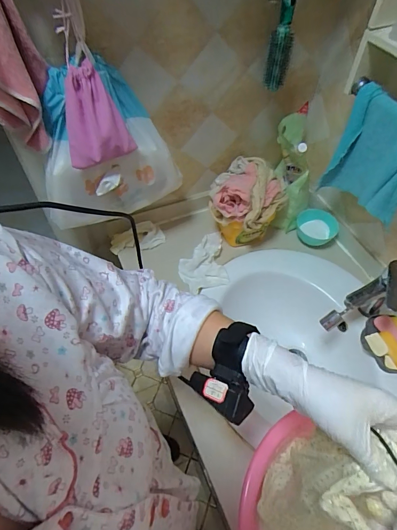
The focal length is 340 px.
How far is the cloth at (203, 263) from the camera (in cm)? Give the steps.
Endpoints: (205, 235), (222, 285)
True span: about 12.8 cm
Span in pixels = sqrt((222 - 205)^2 + (285 - 235)^2) = 53 px
Depth = focal length * true span / span in pixels = 340 * 12.8 / 53 = 82.1 cm
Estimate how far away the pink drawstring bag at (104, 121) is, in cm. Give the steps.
Endpoints: (70, 64), (105, 162)
True span: about 15.7 cm
Span in pixels = sqrt((105 - 70)^2 + (162 - 64)^2) = 104 px
Depth = focal length * true span / span in pixels = 340 * 15.7 / 104 = 51.3 cm
